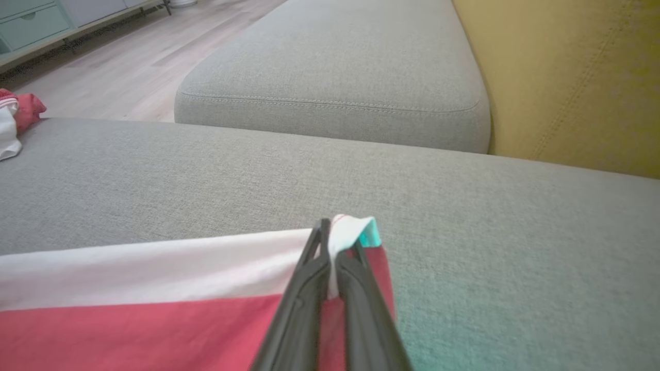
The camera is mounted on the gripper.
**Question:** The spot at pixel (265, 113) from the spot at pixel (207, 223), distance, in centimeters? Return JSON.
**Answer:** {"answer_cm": 28.8}

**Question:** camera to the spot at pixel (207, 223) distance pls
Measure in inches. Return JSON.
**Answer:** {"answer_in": 7.0}

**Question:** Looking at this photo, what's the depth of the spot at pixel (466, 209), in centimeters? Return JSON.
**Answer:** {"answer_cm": 18.0}

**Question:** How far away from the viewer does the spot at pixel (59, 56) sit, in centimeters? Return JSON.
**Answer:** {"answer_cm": 178.7}

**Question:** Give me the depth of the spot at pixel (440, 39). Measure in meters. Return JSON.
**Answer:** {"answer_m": 0.485}

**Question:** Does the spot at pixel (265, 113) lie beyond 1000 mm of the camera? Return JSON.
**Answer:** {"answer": false}

